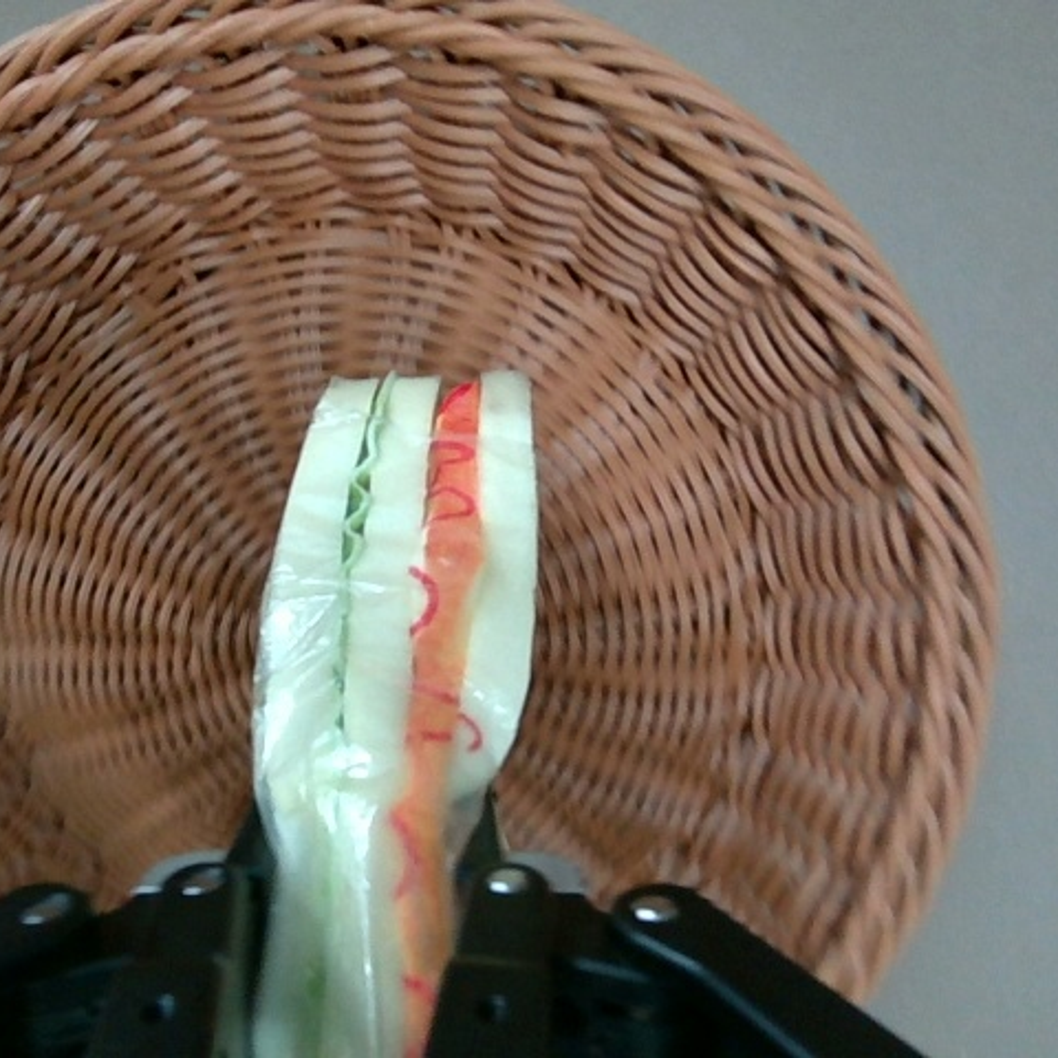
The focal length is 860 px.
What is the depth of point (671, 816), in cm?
23.3
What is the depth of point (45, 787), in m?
0.249
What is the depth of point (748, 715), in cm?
22.7
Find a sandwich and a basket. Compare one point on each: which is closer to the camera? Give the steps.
Sandwich: pixel (406, 640), depth ≈ 14.2 cm
Basket: pixel (20, 441), depth ≈ 23.3 cm
Comparison: 14.2 < 23.3
Answer: sandwich
